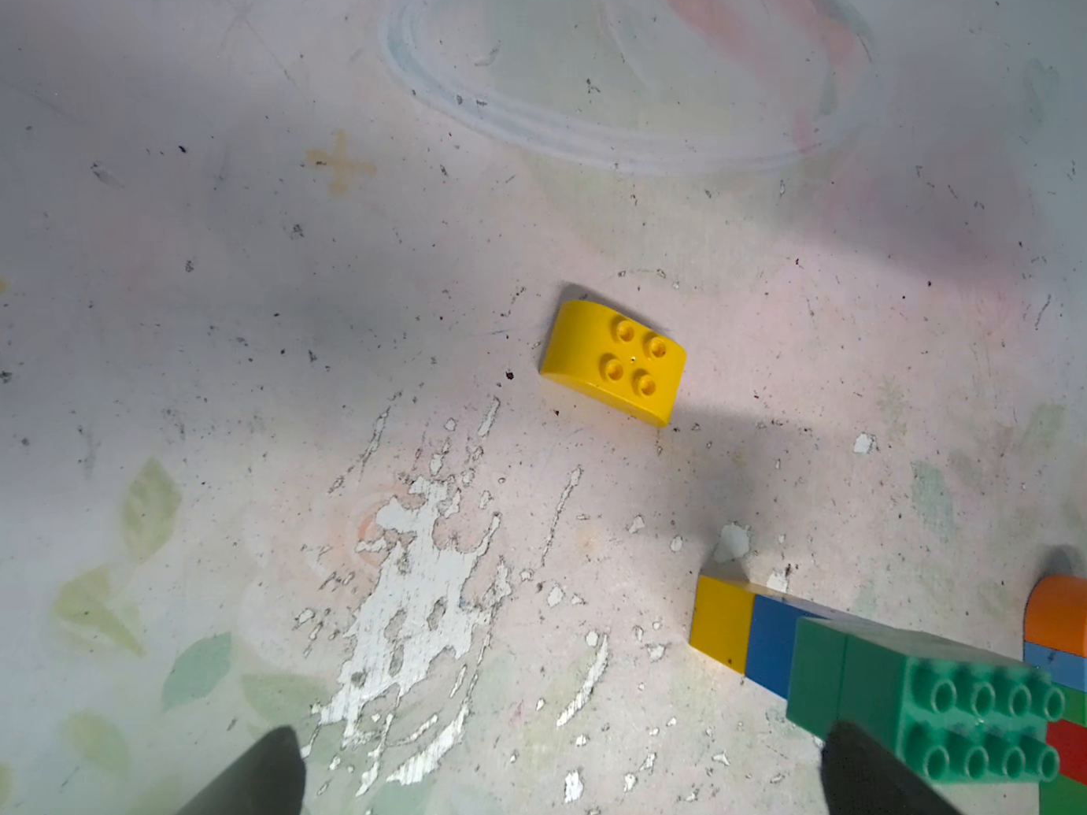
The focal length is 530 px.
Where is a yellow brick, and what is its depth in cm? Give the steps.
Pixel: (612, 361)
Endpoints: (552, 331), (678, 388)
Apparent size = sqrt((678 - 552)^2 + (388 - 331)^2) = 138 px
Physical size: about 6.0 cm
Depth = focal length * physical size / apparent size = 530 * 6.0 / 138 = 23.0 cm
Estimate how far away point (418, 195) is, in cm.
21.0
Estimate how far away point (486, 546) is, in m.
0.216
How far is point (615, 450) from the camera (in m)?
0.238
